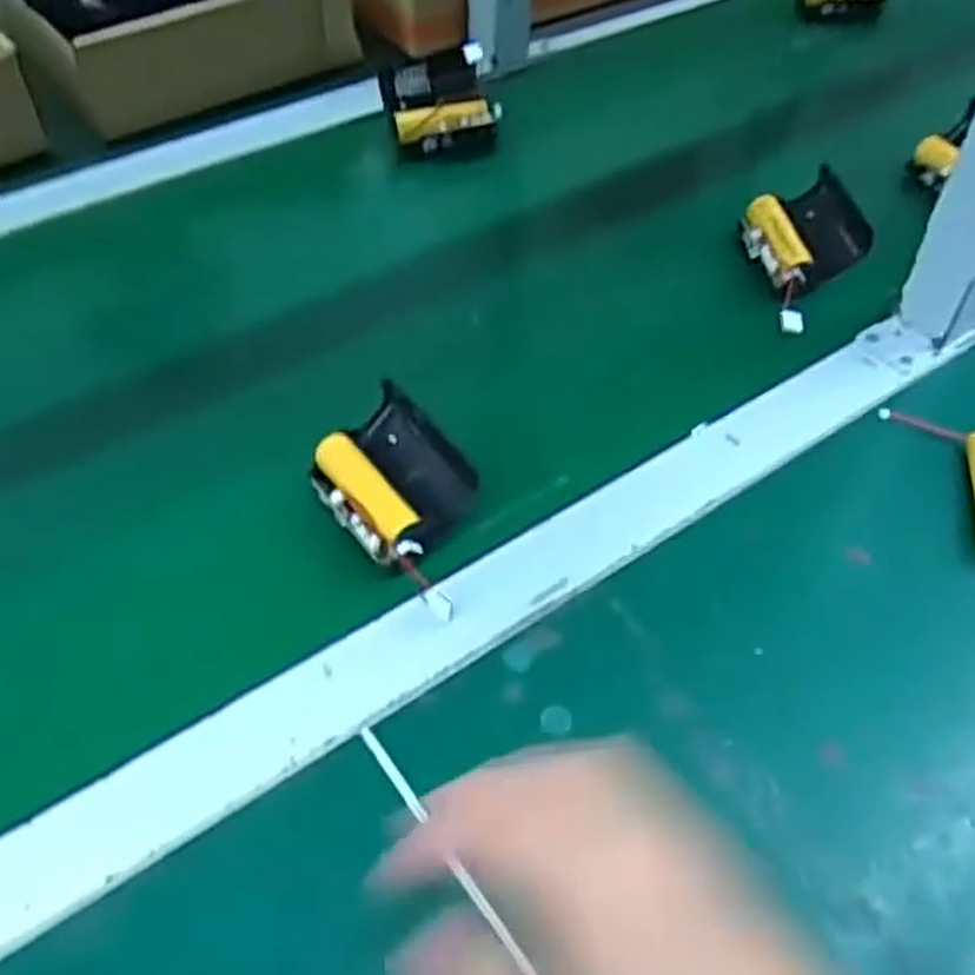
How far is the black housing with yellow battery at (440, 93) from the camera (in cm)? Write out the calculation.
Opposite edges: (393, 135), (499, 104)
Real span ≈ 8.4 cm
Span in pixels = √((499 - 393)² + (135 - 104)²) = 110 px
Focal length ≈ 930 px
Depth = focal length · real span / span in pixels = 930 · 8.4 / 110 = 71.0 cm
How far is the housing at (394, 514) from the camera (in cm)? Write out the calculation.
Opposite edges: (312, 456), (452, 605)
Real span ≈ 9.9 cm
Span in pixels = √((452 - 312)² + (605 - 456)²) = 204 px
Depth = focal length · real span / span in pixels = 930 · 9.9 / 204 = 45.1 cm
